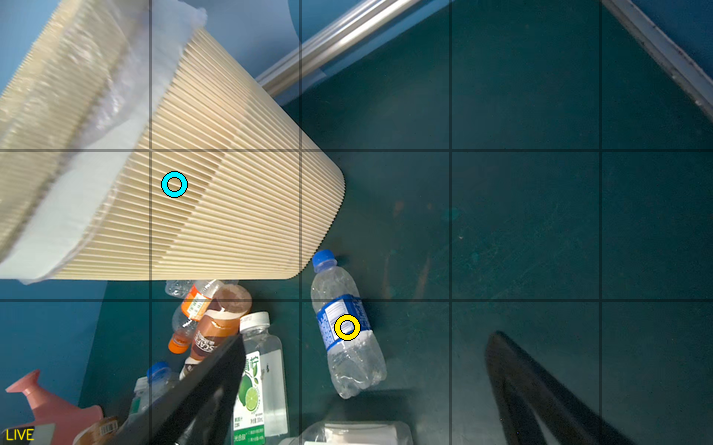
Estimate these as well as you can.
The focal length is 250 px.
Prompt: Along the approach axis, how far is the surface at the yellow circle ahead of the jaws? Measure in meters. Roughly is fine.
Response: 0.12 meters

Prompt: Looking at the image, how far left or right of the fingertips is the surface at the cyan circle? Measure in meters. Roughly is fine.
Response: Left 0.14 meters

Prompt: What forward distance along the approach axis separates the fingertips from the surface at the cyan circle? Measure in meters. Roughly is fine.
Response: 0.12 meters

